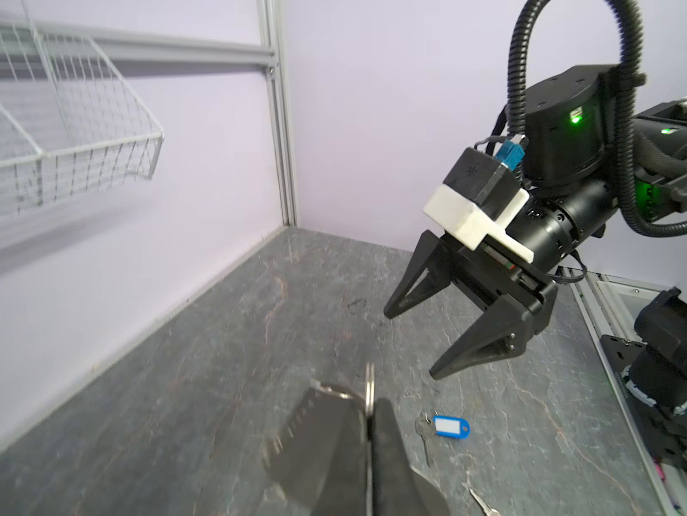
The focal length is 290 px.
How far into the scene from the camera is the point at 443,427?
0.36 metres

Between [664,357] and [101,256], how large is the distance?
780 millimetres

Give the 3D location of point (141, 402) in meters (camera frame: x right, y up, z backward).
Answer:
(-0.268, -0.180, -0.407)

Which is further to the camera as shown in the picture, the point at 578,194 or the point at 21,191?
the point at 21,191

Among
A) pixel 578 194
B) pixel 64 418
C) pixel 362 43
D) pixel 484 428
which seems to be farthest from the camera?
pixel 362 43

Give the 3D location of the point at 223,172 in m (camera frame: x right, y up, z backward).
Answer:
(-0.255, 0.171, -0.636)

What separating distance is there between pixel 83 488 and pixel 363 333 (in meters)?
0.37

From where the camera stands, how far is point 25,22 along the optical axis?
1.053ft

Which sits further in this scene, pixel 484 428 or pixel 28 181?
pixel 484 428

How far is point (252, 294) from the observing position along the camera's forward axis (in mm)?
585

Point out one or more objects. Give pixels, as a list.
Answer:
- flat holder (320, 442)

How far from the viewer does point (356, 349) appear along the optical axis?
0.47 meters

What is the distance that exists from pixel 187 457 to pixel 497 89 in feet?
2.44

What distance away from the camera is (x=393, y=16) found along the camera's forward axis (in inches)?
22.41

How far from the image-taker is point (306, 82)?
693mm

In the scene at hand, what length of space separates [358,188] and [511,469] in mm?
608

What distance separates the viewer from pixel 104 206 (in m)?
0.45

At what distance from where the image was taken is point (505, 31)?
0.51 meters
